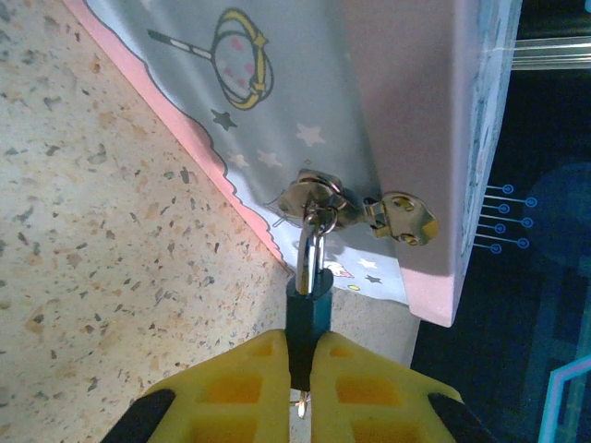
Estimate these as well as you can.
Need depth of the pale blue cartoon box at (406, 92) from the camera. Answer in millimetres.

The camera is separated from the pale blue cartoon box at (406, 92) by 54 millimetres.

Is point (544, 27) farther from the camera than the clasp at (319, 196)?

yep

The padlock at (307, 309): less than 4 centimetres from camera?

nope

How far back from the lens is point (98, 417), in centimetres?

From the viewpoint of this photo, point (98, 417) is 9.6 centimetres away.

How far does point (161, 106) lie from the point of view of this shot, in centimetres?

The distance from the camera to point (161, 106) is 9.1 centimetres.

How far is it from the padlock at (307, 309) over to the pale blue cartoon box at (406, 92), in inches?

The Euclidean distance from the padlock at (307, 309) to the pale blue cartoon box at (406, 92) measures 2.0 inches.

